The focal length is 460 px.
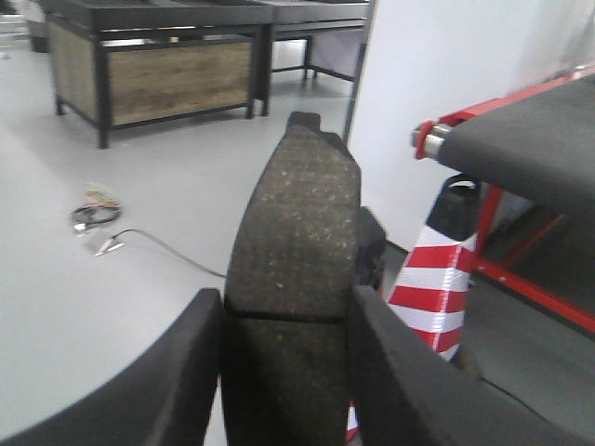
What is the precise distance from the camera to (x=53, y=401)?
1223 millimetres

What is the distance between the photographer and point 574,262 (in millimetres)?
2035

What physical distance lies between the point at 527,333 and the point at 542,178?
963 mm

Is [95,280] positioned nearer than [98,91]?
Yes

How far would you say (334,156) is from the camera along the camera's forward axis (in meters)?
0.139

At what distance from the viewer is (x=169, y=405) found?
7.1cm

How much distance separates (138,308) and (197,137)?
153.4cm

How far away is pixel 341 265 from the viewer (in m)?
0.121

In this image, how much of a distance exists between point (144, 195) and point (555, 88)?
1.733 m

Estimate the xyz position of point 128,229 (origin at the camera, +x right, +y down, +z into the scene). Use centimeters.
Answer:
(-66.2, 11.4, 193.8)

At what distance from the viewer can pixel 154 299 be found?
1602 millimetres

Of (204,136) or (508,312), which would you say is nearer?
(508,312)

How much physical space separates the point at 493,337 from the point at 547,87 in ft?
2.813

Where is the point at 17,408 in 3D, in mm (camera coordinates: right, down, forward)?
(-697, 533, 1195)

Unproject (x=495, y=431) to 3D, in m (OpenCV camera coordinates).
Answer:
(0.028, 0.031, 0.062)

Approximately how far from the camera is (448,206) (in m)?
1.131

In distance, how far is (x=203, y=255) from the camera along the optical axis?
6.070 feet

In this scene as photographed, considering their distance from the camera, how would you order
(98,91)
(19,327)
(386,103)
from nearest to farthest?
(19,327), (386,103), (98,91)

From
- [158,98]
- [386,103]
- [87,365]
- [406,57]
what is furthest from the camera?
[158,98]

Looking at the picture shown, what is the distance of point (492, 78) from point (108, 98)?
1952 mm

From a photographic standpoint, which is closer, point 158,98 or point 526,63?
point 526,63

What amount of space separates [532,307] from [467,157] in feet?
3.435

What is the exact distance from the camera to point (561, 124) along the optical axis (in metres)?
1.127
